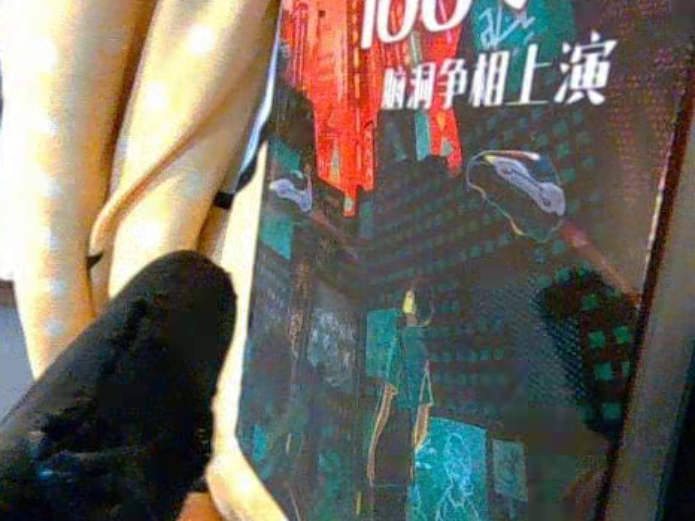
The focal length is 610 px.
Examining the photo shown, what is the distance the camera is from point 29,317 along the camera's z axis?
10.29 inches

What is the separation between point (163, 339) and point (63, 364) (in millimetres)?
12

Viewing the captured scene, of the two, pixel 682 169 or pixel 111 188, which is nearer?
pixel 682 169

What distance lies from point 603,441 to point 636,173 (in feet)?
0.113

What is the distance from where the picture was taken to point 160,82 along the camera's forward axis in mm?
192

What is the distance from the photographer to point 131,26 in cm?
19.2

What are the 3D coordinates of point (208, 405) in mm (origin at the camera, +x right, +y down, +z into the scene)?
(-18, 19, 81)

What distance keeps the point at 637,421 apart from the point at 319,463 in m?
0.095

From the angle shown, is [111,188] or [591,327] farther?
[111,188]

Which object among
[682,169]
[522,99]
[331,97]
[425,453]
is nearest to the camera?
[682,169]

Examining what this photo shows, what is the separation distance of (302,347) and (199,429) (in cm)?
8.8

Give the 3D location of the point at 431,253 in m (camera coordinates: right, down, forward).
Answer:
(0.015, -0.001, 0.110)

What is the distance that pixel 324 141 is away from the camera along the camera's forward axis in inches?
5.88

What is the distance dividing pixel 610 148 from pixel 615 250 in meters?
0.013

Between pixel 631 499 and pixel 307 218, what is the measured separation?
0.102m

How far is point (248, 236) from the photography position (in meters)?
0.196

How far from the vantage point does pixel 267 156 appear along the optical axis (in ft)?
0.591

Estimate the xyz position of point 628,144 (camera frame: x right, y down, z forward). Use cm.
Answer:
(3.5, -1.4, 7.2)

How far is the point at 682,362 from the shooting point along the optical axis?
73mm

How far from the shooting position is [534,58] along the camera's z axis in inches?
3.40

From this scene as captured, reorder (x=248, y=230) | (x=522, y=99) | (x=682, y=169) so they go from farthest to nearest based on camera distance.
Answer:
(x=248, y=230) > (x=522, y=99) > (x=682, y=169)

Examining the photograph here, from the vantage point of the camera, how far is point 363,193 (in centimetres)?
13.3

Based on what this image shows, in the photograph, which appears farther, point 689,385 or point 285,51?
point 285,51
